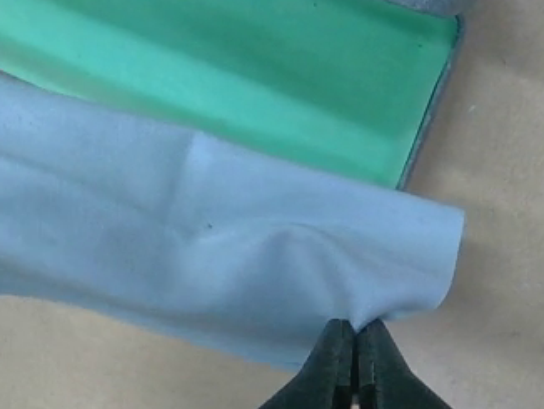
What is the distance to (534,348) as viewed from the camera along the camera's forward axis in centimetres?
19.0

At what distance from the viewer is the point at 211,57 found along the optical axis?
21.1cm

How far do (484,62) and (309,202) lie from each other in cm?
7.5

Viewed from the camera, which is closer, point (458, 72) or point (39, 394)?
point (458, 72)

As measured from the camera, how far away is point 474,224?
0.630 feet

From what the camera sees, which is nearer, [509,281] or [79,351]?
[509,281]

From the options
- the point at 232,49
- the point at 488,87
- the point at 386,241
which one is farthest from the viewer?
the point at 232,49

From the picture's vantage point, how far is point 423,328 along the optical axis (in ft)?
0.660

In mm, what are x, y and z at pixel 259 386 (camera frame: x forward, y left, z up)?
(222, 4, -62)

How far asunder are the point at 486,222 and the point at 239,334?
0.280 feet

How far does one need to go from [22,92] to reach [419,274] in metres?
0.098

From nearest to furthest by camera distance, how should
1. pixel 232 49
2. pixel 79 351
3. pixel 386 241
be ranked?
pixel 386 241
pixel 232 49
pixel 79 351

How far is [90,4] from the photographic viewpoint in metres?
0.222

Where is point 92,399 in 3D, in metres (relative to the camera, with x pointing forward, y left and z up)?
(0.245, 0.065, -0.072)

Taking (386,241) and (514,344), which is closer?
(386,241)

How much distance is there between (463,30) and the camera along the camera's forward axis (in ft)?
0.566

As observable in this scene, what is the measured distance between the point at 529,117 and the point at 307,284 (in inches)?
3.45

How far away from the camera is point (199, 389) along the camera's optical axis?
230mm

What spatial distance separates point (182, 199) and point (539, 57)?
0.107 metres

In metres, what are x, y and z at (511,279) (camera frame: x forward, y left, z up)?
(0.190, -0.073, -0.023)

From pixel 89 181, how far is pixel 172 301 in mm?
32

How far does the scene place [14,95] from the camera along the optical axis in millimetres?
157

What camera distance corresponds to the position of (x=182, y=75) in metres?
0.215
